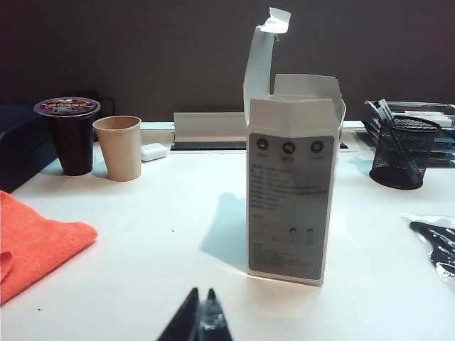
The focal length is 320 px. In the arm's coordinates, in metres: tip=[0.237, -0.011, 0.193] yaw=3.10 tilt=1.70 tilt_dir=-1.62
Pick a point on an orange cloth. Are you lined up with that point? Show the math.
Orange cloth: pixel (38, 243)
Spot straight below the gripper: below the picture
Gap right in the picture ≈ -0.215 m
Gap up in the picture ≈ 0.236 m
Picture right, in the arm's axes = (cos(yaw), sin(yaw)) = (cos(3.10), sin(3.10)) = (-0.999, 0.042)
Picture up, in the arm's axes = (-sin(yaw), cos(yaw)) = (-0.042, -0.999)
Move = gap right × picture right + gap up × picture up = -0.215 × (-0.999, 0.042) + 0.236 × (-0.042, -0.999) = (0.205, -0.245) m
Target = tip + move = (0.237, -0.011) + (0.205, -0.245) = (0.442, -0.256) m
Distance to move = √(0.205² + (-0.245)²) = 0.319 m
Lined up (within 0.02 m)? 0.319 ≥ 0.02, so no
